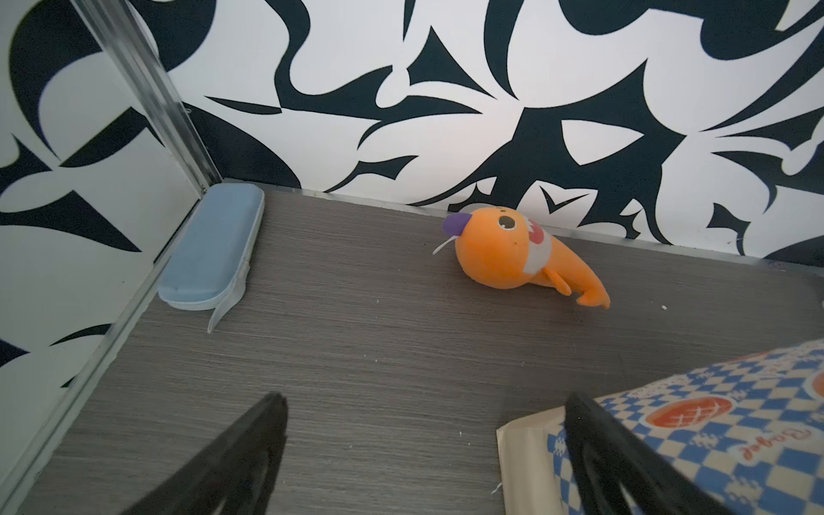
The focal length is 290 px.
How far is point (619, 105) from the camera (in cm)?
37.2
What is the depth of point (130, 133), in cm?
37.3
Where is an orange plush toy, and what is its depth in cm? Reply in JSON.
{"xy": [510, 254], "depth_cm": 34.4}
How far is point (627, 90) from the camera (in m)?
0.357
